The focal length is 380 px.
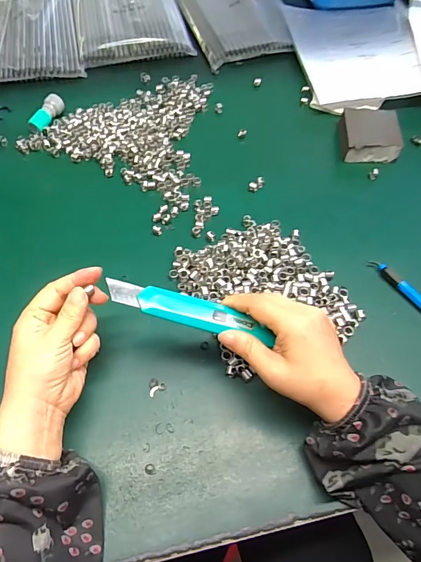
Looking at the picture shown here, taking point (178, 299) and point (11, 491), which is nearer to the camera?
point (11, 491)

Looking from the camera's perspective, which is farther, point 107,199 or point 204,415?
point 107,199

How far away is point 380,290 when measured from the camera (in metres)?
0.43

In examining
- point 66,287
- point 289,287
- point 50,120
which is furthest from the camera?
point 50,120

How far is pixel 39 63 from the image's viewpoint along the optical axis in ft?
2.04

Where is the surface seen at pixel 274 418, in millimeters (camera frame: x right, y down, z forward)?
(58, 126, 343)

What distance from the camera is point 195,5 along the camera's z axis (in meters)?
0.73

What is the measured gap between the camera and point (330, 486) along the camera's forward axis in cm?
28.9

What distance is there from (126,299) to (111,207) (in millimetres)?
217

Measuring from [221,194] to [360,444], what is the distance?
0.33 m

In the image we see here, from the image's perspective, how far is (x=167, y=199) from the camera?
48.2 cm

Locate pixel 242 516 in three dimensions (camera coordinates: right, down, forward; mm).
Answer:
(26, 191, 297)

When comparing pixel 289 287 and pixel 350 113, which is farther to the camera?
pixel 350 113

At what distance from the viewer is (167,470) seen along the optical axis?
1.036ft

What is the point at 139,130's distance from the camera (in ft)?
1.79

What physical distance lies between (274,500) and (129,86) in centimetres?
59.6

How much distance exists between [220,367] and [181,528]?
0.459 feet

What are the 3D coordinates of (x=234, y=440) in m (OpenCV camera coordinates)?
(0.021, 0.142, 0.329)

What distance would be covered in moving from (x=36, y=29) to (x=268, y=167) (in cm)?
47.3

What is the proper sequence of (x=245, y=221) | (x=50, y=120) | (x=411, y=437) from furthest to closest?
(x=50, y=120), (x=245, y=221), (x=411, y=437)

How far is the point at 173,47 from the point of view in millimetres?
667

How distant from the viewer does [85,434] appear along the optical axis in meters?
0.33

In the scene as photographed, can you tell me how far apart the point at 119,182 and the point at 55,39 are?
335 millimetres
